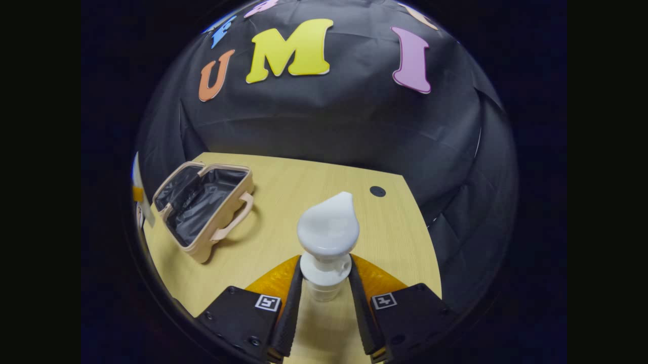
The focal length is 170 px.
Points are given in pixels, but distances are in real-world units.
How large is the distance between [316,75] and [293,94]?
0.382 ft

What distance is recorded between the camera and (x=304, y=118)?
54.8 centimetres

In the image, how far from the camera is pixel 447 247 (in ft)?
2.279

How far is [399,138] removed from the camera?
551mm

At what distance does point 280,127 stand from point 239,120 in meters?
0.185

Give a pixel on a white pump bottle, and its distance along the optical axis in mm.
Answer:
(328,232), 85 mm

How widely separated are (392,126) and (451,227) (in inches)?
26.61

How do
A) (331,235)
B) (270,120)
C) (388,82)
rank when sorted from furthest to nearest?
(270,120) → (388,82) → (331,235)

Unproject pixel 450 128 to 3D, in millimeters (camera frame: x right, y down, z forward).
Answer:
(516, -314, 468)

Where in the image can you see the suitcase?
(202, 250)

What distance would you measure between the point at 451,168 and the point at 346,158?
496 millimetres

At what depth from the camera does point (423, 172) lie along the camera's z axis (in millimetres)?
629

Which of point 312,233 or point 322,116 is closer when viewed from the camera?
point 312,233

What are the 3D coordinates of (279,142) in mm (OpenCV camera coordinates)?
(-173, -252, 629)

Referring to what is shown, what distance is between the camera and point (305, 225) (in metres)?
0.088

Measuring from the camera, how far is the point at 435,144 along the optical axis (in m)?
0.533

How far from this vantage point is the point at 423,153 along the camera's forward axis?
57.1cm

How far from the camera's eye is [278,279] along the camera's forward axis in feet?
0.331

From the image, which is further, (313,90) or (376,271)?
(313,90)
